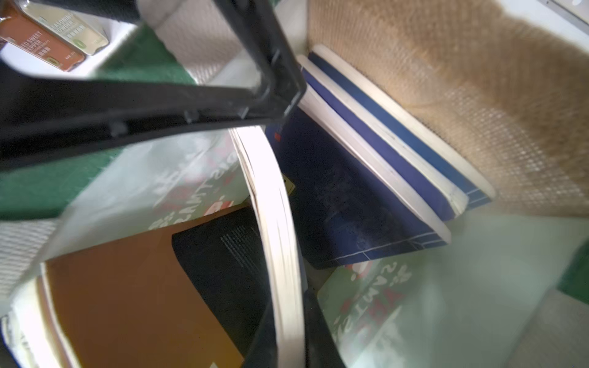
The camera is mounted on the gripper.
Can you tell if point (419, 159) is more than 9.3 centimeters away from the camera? yes
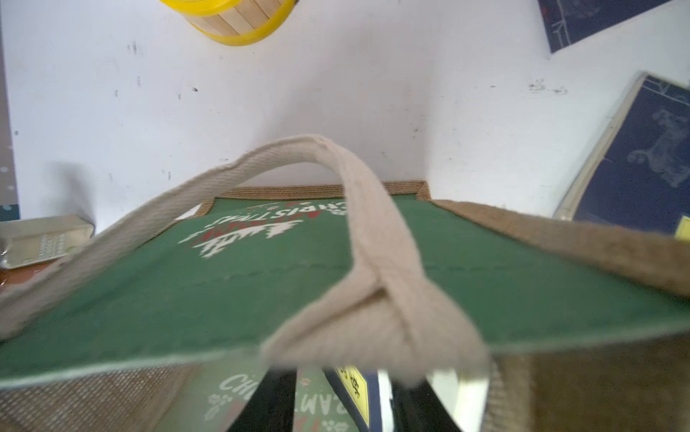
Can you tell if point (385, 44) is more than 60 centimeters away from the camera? no
